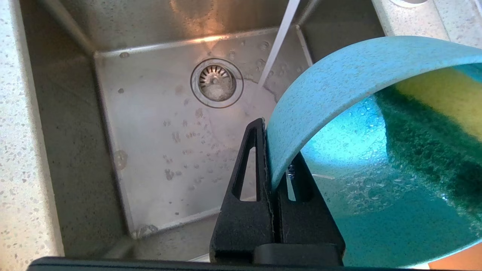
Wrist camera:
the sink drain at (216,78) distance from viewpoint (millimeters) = 530
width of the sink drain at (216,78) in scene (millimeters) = 112
